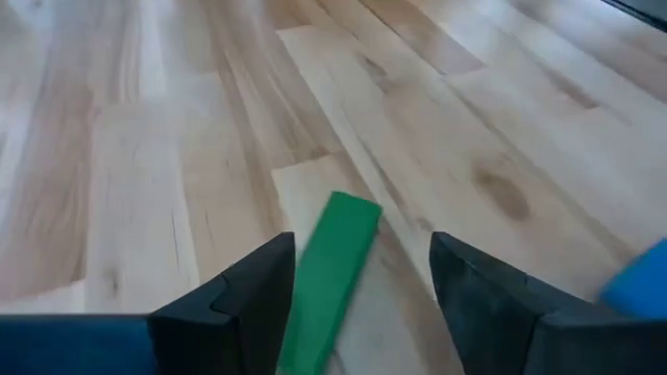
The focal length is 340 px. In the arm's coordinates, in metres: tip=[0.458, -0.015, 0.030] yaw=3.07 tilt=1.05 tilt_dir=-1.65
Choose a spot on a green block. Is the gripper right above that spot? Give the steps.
Green block: at (329, 267)
Spot straight below the gripper: (360, 296)
Gap right in the picture ≈ -0.012 m
Gap up in the picture ≈ 0.006 m
Picture right, in the arm's axes = (cos(yaw), sin(yaw)) = (cos(3.07), sin(3.07)) = (-0.997, 0.072)
Picture up, in the arm's axes = (-sin(yaw), cos(yaw)) = (-0.072, -0.997)
Move = gap right × picture right + gap up × picture up = -0.012 × (-0.997, 0.072) + 0.006 × (-0.072, -0.997) = (0.012, -0.007) m
Target = tip + move = (0.458, -0.015) + (0.012, -0.007) = (0.470, -0.022) m
Length of the move = √(0.012² + (-0.007)²) = 0.014 m
Lined up (within 0.02 m)? 0.014 < 0.02, so yes
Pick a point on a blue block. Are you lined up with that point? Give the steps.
Blue block: at (633, 295)
Spot straight below the gripper: (360, 296)
Gap right in the picture ≈ 0.097 m
Gap up in the picture ≈ -0.008 m
Picture right, in the arm's axes = (cos(yaw), sin(yaw)) = (cos(3.07), sin(3.07)) = (-0.997, 0.072)
Picture up, in the arm's axes = (-sin(yaw), cos(yaw)) = (-0.072, -0.997)
Move = gap right × picture right + gap up × picture up = 0.097 × (-0.997, 0.072) + (-0.008) × (-0.072, -0.997) = (-0.096, 0.015) m
Target = tip + move = (0.458, -0.015) + (-0.096, 0.015) = (0.362, 0.000) m
Length of the move = √((-0.096)² + 0.015²) = 0.097 m
Lined up (within 0.02 m)? 0.097 ≥ 0.02, so no
